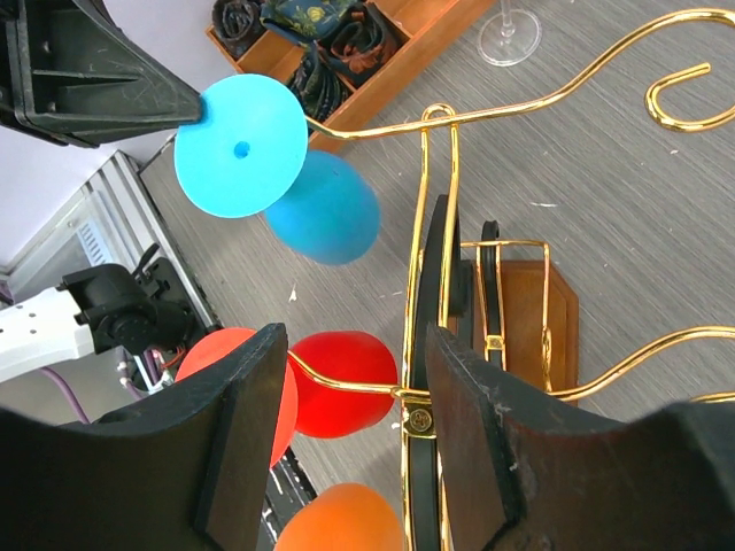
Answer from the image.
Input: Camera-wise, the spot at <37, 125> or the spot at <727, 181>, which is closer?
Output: The closer one is the spot at <37, 125>.
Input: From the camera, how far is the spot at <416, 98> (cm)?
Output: 52.8 cm.
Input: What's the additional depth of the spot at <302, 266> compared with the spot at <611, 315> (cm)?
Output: It's 12.8 cm farther away.
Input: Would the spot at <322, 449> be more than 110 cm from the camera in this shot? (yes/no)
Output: No.
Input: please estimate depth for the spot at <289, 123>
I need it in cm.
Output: Looks like 22.1 cm.
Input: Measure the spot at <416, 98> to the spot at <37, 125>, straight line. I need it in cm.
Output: ~40.4 cm
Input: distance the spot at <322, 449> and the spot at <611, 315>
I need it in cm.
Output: Estimated: 32.2 cm.
